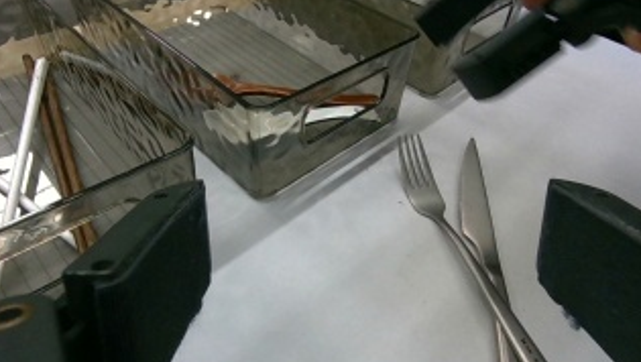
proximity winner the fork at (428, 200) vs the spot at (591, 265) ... The spot at (591, 265)
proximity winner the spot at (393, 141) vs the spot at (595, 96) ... The spot at (393, 141)
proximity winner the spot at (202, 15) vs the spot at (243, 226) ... The spot at (243, 226)
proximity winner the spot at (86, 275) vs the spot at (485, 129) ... The spot at (86, 275)
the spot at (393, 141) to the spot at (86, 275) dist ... 30.2 centimeters
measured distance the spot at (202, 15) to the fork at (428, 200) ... 31.6 centimeters
